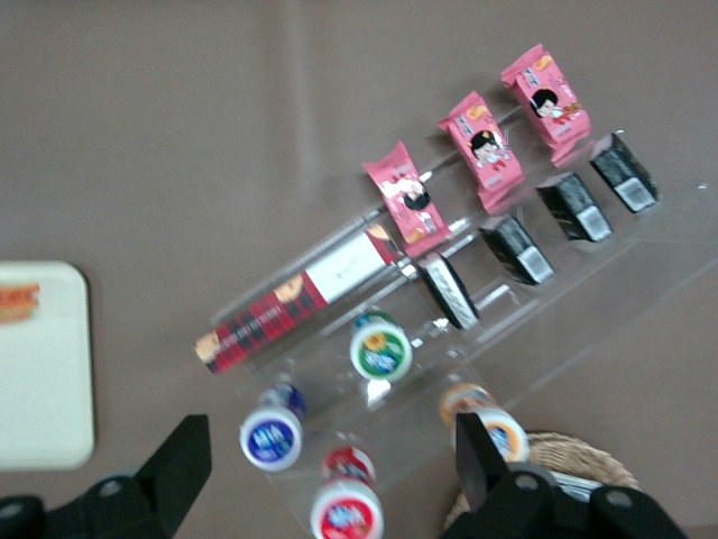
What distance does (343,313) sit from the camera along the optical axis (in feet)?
1.806

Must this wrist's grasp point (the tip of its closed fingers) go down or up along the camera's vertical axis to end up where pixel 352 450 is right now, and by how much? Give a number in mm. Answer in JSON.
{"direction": "down", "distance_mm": 120}

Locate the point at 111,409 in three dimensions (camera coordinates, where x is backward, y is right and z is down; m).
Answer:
(-0.563, -0.332, 0.183)

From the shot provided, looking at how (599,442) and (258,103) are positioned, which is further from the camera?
(599,442)

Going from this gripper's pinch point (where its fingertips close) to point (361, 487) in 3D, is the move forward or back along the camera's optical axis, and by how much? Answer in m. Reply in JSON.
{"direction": "forward", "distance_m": 0.198}

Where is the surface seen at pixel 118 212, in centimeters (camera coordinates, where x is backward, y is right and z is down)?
(-54.9, -31.4, -7.4)

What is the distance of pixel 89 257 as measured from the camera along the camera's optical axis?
0.552m

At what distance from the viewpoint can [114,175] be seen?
0.547m

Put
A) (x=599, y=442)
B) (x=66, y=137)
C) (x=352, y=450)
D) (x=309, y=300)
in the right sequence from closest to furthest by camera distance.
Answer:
(x=352, y=450) < (x=309, y=300) < (x=66, y=137) < (x=599, y=442)

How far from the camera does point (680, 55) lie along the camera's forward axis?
1.824 ft

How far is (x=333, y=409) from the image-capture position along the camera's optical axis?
56.8 centimetres

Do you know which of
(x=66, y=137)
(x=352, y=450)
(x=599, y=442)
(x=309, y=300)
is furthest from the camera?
(x=599, y=442)

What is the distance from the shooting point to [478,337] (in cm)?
56.8

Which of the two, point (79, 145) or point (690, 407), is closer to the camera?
point (79, 145)

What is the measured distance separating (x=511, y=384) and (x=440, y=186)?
27.8cm

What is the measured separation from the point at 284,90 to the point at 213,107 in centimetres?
9.2

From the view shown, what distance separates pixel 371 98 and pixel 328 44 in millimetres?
87

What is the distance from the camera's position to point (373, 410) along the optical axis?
1.869 ft

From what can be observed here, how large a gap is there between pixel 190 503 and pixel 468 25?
59.7cm

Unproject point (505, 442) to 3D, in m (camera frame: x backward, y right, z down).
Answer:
(-0.342, 0.112, 0.137)

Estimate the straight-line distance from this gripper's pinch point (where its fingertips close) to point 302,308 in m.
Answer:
0.300

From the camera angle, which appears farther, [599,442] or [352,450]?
[599,442]

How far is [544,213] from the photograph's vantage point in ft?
1.842

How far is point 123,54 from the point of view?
1.766 ft

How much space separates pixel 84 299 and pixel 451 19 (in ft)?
1.935

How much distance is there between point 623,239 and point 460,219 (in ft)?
0.721

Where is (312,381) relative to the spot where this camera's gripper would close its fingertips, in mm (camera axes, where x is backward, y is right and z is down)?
(-408, -57, 91)
